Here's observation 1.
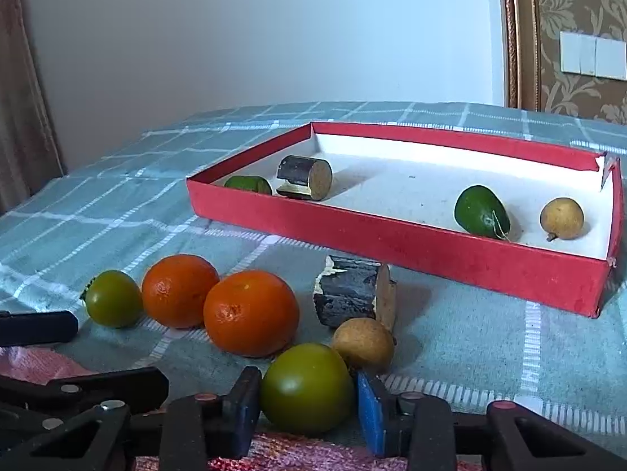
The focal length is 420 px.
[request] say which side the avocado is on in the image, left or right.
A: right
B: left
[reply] A: right
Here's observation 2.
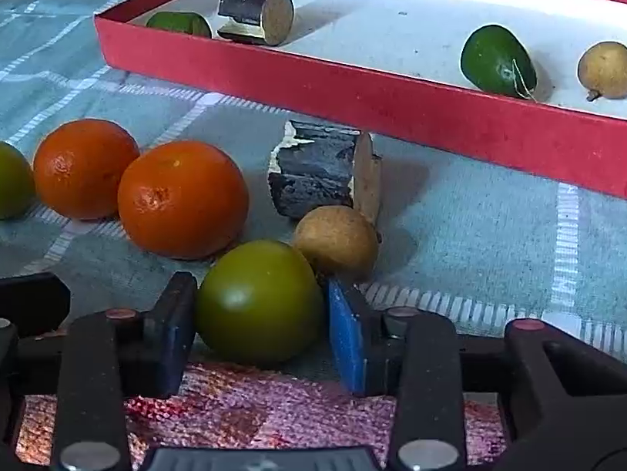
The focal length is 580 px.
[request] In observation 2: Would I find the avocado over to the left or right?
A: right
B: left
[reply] A: right
